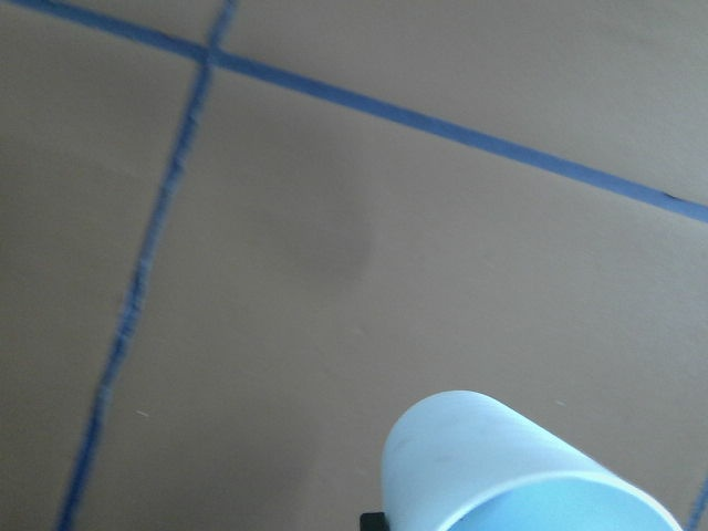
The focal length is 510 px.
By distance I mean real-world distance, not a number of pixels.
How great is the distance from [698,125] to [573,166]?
8.1 centimetres

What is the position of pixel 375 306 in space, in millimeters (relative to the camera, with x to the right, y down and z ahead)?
(13, 24, 316)

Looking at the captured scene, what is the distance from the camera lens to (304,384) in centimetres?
31.9

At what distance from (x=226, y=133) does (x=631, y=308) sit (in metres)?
0.270

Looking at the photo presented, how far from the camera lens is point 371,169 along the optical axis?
1.010ft

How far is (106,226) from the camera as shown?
0.306 meters

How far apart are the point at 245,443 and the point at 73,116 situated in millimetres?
221

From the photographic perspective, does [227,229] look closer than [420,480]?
No

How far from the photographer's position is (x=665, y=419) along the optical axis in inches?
12.95

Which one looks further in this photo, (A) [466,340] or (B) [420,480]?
(A) [466,340]

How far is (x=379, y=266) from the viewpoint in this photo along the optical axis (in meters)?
0.314

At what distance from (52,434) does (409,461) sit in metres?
0.256

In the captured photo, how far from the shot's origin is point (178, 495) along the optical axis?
32.3 cm

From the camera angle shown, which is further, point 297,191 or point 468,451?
point 297,191

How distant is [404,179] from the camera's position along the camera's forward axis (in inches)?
12.17

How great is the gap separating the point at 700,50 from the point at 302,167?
25.0 centimetres

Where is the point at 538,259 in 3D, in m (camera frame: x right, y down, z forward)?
(0.113, -0.006, 0.317)

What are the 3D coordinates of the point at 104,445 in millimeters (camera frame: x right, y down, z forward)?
(-155, 110, 318)

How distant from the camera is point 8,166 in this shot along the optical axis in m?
0.301

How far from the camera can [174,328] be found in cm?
31.3

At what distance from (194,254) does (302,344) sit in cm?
8.5
